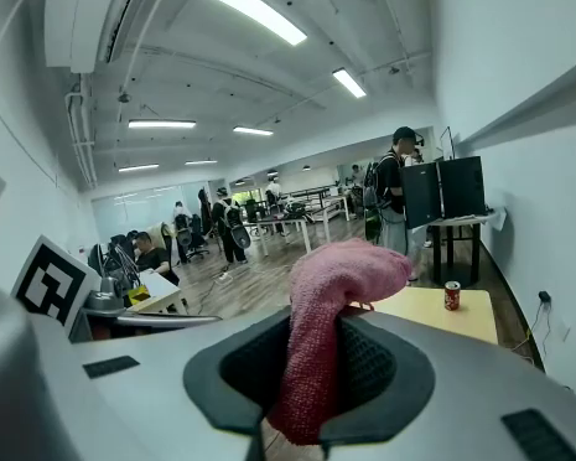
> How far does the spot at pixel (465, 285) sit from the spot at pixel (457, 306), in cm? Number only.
145.7
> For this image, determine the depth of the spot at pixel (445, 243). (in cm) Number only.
214.1
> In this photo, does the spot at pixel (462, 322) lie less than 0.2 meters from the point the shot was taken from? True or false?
false
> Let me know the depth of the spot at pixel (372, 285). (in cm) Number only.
9.8
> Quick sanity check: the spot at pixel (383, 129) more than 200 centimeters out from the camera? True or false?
true
